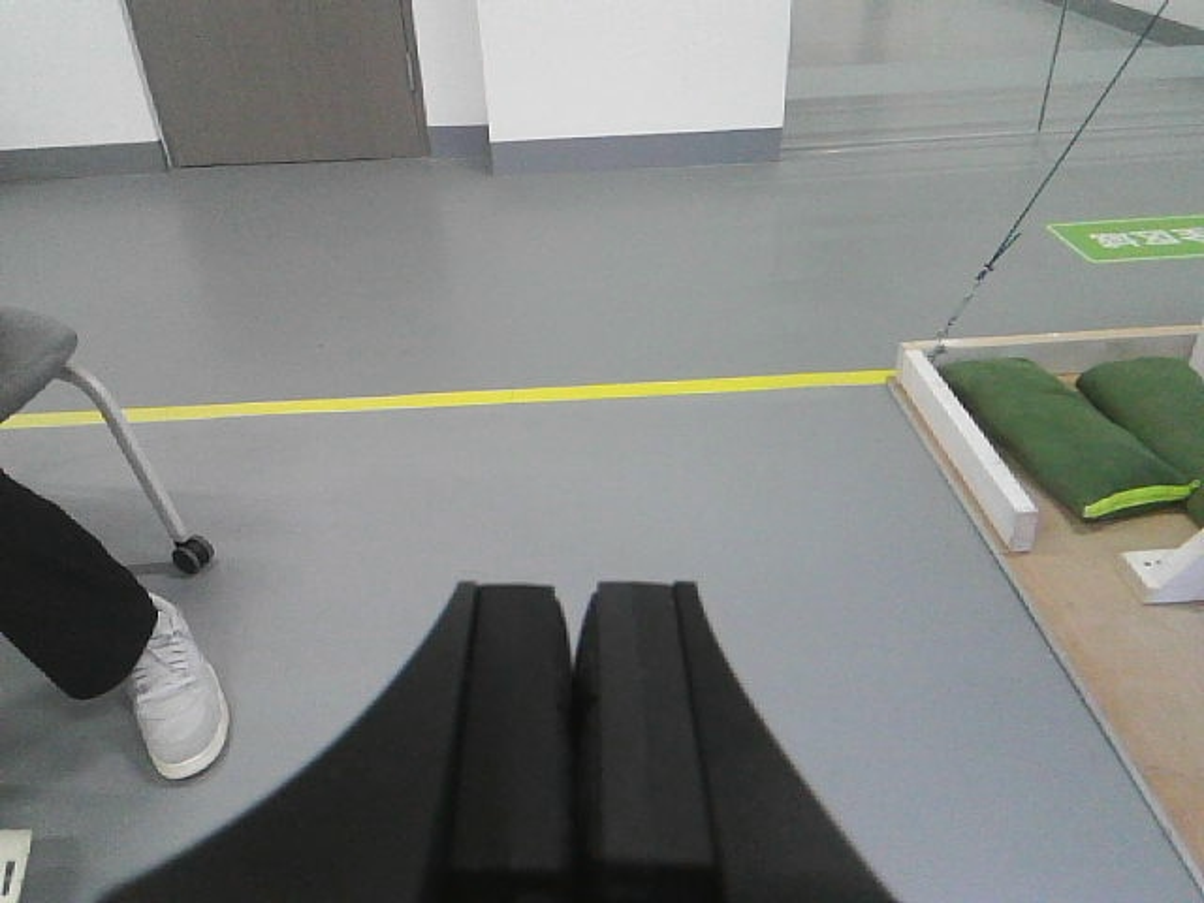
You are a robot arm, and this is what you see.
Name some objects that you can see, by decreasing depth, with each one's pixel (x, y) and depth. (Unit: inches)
brown door: [230, 81], 124.0 in
green sandbag: [1159, 401], 62.4 in
green sandbag: [1082, 458], 57.4 in
wooden platform: [1139, 666], 47.7 in
white sneaker: [181, 712], 45.8 in

